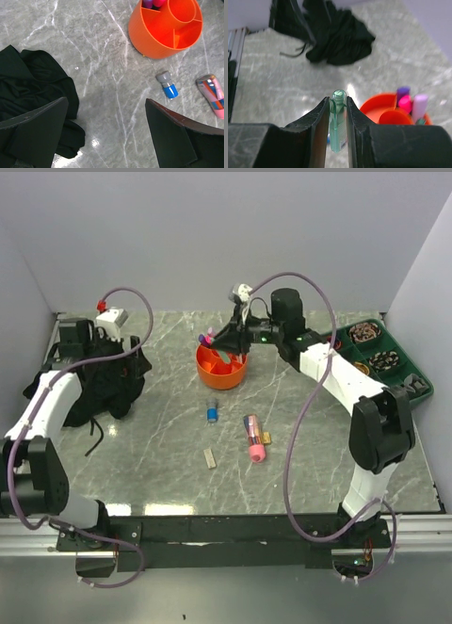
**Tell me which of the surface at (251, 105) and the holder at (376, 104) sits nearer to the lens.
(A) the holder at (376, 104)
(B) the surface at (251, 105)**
(A)

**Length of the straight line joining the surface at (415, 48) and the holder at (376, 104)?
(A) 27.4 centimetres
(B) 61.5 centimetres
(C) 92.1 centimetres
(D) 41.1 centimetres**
(A)

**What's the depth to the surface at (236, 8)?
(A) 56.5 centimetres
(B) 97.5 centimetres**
(A)

